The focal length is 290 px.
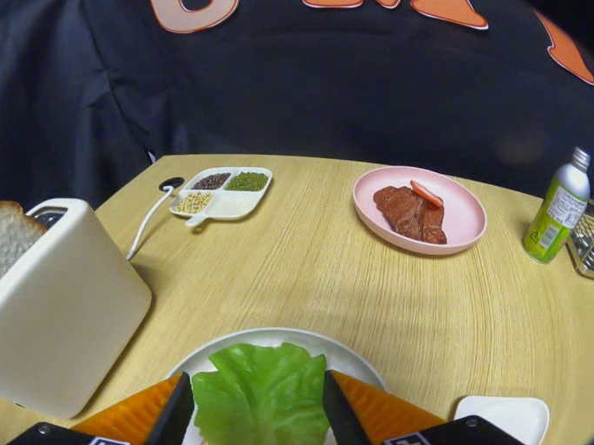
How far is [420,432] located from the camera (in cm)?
6.2

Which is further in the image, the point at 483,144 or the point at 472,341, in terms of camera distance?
the point at 483,144

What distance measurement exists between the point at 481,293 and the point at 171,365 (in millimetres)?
357

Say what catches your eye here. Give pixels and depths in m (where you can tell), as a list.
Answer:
- white cord (151, 212)
- pink plate (460, 215): 0.396 m
- small white tray (508, 416)
- cream toaster (49, 311): 0.153 m
- pale wood-grain desk (303, 285): 0.315 m
- leafy greens (259, 407): 0.170 m

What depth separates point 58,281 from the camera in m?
0.164

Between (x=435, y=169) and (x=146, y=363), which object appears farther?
(x=435, y=169)

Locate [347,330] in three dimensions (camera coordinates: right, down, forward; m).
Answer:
(0.052, 0.119, 0.259)

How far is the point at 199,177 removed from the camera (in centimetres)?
54.6

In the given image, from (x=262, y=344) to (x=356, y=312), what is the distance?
0.105 m

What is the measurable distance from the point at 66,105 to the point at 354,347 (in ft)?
3.452

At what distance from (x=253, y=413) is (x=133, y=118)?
1.025m

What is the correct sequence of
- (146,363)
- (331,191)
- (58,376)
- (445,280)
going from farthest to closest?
(331,191), (445,280), (146,363), (58,376)

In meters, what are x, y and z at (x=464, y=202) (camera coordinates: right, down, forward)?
(0.271, -0.047, 0.411)

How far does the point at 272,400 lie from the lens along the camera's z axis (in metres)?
0.175

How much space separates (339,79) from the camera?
21.93 inches

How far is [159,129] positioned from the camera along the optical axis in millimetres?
886

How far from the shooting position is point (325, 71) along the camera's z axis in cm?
55.3

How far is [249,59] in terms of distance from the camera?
601mm
